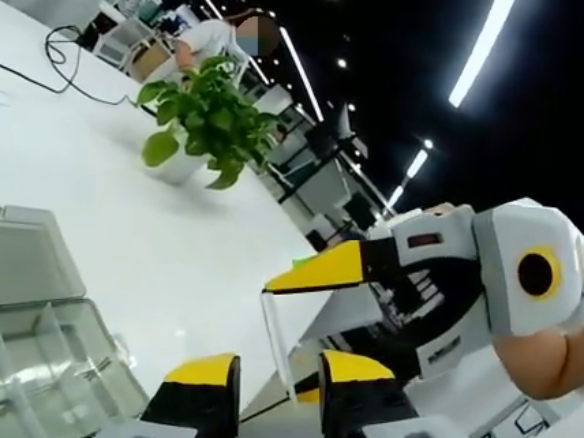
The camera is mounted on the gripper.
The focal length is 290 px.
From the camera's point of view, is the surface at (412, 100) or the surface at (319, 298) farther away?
The surface at (412, 100).
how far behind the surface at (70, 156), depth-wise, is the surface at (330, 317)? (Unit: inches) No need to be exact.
Roughly 32 in.
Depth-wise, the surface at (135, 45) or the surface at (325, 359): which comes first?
The surface at (325, 359).
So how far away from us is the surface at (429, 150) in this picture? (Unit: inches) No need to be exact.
Roughly 165 in.
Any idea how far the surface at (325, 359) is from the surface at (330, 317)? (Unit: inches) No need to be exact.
Roughly 46 in.
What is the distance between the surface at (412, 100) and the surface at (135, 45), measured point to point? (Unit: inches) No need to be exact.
Roughly 143 in.
